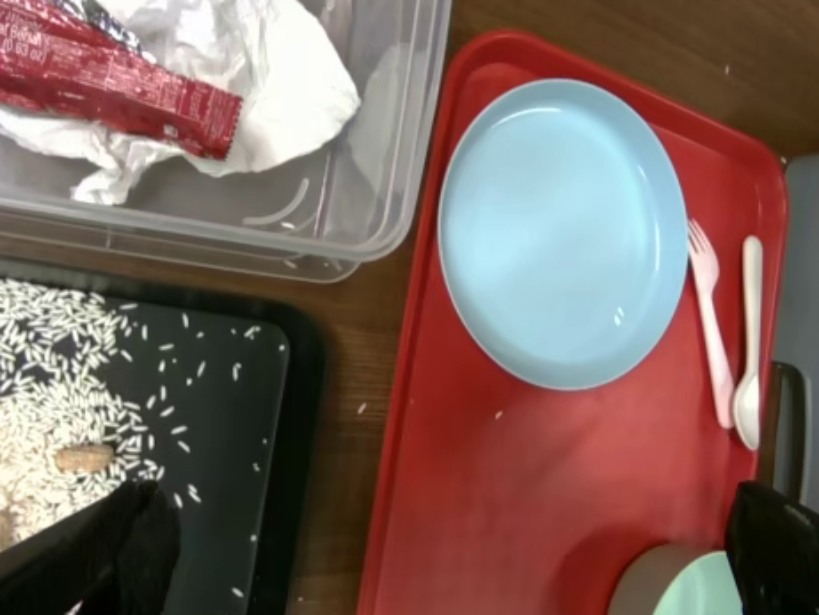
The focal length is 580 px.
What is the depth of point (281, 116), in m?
0.272
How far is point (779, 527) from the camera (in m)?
0.080
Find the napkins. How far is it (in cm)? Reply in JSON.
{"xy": [265, 66], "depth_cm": 26.6}
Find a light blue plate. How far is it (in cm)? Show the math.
Location: (567, 231)
Edges: (563, 79), (563, 390)
Apparent size = 390 - 79 = 311 px
True size ~ 18.6 cm
Distance from the camera = focal length * true size / apparent size = 580 * 18.6 / 311 = 34.7 cm
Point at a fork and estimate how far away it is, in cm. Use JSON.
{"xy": [709, 324], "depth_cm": 41.5}
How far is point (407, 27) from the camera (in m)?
0.220
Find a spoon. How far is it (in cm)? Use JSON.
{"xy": [748, 343], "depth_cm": 42.7}
